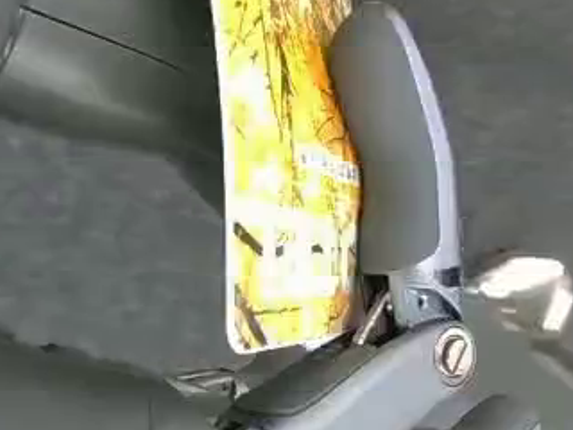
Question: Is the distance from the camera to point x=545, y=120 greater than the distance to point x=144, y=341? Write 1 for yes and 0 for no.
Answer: 1

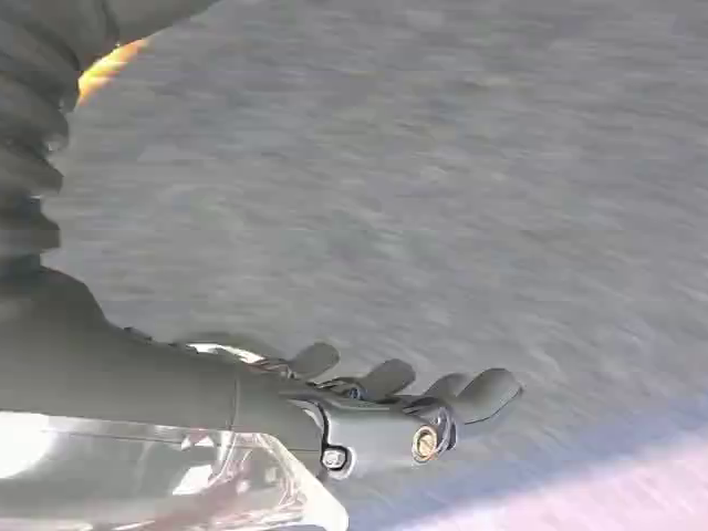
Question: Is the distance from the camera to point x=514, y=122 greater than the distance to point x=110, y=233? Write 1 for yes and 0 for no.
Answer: 0

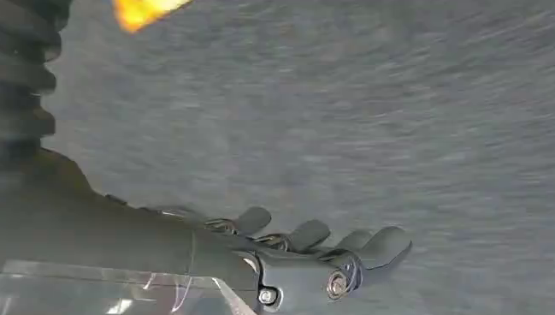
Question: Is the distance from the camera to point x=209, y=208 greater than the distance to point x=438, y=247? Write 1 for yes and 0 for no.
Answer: 1

